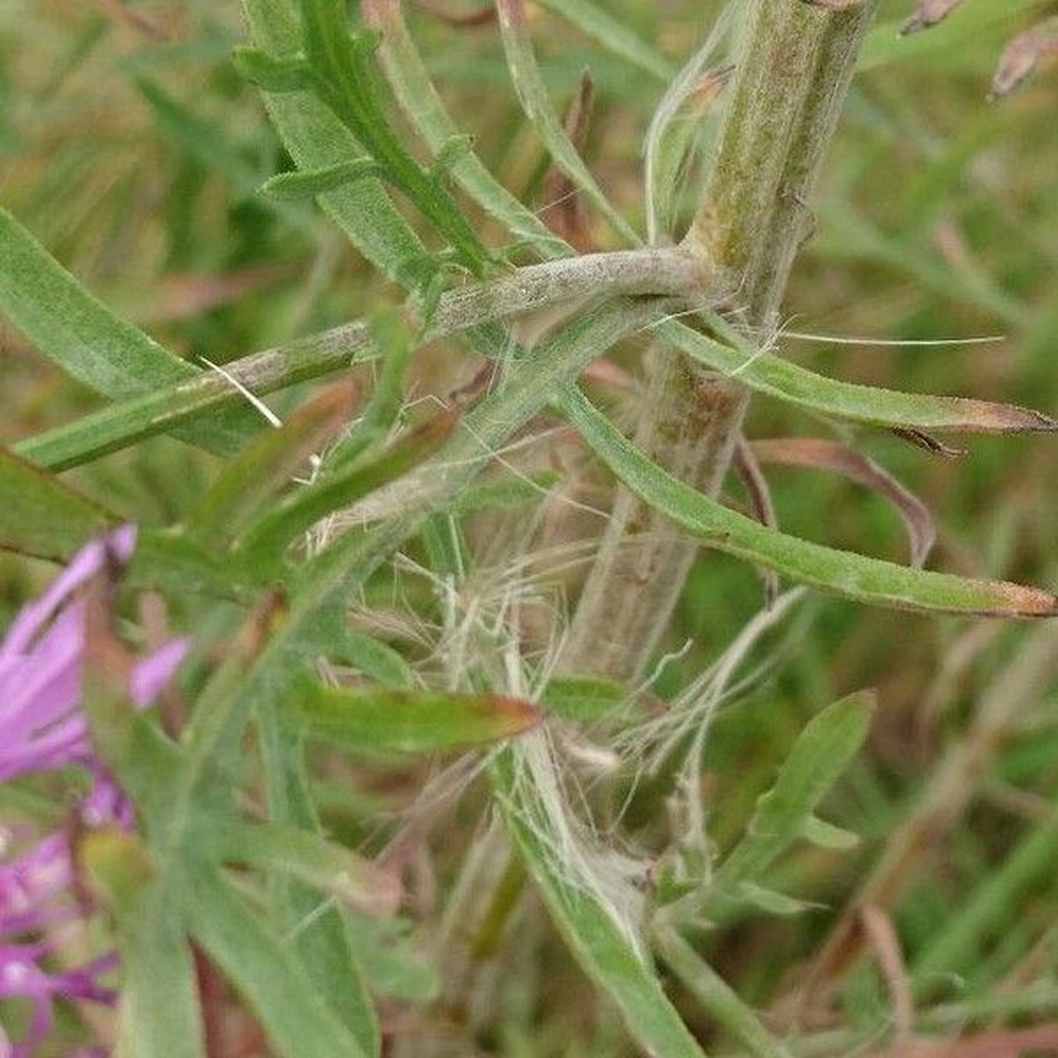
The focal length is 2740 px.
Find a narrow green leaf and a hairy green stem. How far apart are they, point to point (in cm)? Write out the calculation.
Narrow green leaf: at (381, 542), depth: about 19.2 cm
Hairy green stem: at (360, 350), depth: about 20.1 cm
Gap across the image: about 1.4 cm
Depth gap = 20.1 - 19.2 = 0.9 cm
Total distance = sqrt(gap across the image^2 + depth gap^2) = sqrt(1.4^2 + 0.9^2) = 1.7 cm
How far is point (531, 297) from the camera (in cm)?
20.8
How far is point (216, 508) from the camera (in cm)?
18.2
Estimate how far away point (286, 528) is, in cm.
18.1
